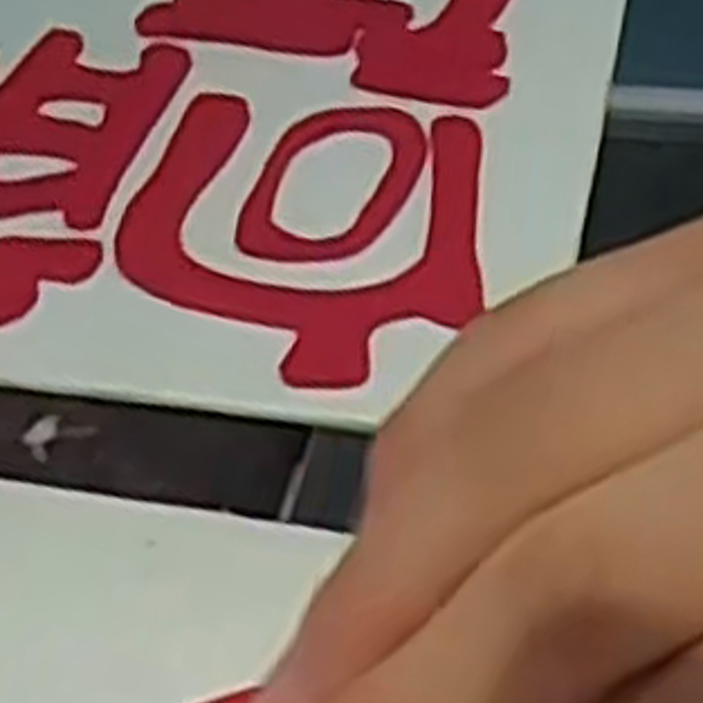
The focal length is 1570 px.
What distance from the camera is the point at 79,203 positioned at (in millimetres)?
275

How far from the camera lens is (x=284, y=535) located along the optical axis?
21.9cm

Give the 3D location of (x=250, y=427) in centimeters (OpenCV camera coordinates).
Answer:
(-1.5, 1.1, 23.9)

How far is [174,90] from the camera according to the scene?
0.996ft

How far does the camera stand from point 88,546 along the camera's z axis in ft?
0.723

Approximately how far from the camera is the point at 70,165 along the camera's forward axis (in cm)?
28.6

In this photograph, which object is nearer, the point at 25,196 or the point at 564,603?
the point at 564,603

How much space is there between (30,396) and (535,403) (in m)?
0.097

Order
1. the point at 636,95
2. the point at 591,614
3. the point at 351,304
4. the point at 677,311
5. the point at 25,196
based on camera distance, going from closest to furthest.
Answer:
the point at 591,614, the point at 677,311, the point at 351,304, the point at 25,196, the point at 636,95

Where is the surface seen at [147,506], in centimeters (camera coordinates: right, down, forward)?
(-2.9, 2.2, 22.4)

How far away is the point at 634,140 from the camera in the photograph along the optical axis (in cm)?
235.0

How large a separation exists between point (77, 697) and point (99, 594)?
0.053 feet

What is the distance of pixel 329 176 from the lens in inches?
10.98

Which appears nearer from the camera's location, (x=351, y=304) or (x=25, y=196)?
(x=351, y=304)

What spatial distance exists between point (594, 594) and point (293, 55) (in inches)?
6.97

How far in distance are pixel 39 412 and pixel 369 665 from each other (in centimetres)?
8.8

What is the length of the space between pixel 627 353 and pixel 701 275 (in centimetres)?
1.7

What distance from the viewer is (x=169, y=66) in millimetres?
309

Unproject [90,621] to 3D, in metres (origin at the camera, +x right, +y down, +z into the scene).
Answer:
(-0.034, 0.035, 0.212)

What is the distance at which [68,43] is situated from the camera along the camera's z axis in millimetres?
317

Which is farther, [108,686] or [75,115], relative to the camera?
[75,115]

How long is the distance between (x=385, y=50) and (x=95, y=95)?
0.058 metres

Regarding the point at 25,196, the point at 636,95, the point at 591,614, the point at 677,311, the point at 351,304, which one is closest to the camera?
the point at 591,614
